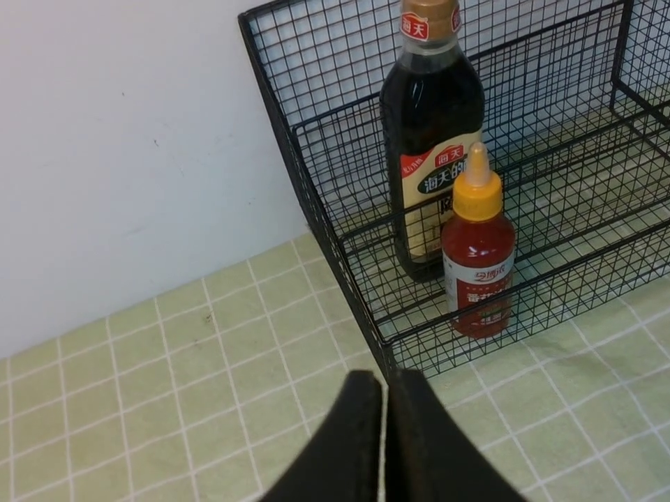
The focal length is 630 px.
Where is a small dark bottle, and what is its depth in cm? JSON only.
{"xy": [430, 95], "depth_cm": 39.6}
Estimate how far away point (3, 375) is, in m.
0.60
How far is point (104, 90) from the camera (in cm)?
46.7
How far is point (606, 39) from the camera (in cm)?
62.7
